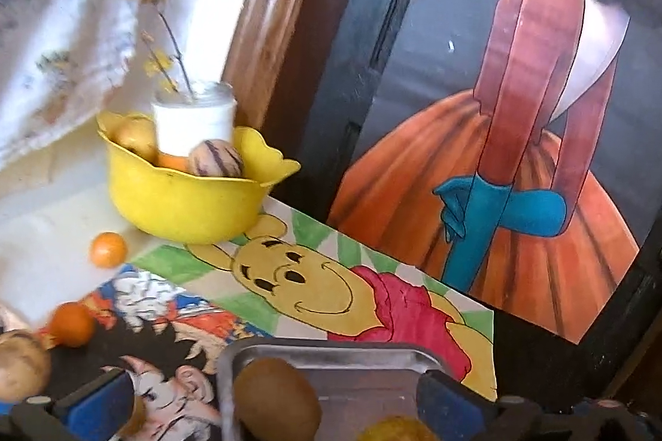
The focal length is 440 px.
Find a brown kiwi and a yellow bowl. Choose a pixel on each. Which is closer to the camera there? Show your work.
Brown kiwi: pixel (276, 403), depth ≈ 26.4 cm
Yellow bowl: pixel (173, 205), depth ≈ 40.4 cm
Depths: 26.4 < 40.4
Answer: brown kiwi
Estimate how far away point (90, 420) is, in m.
0.10
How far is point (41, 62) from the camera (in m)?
0.32
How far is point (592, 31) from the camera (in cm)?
52.7
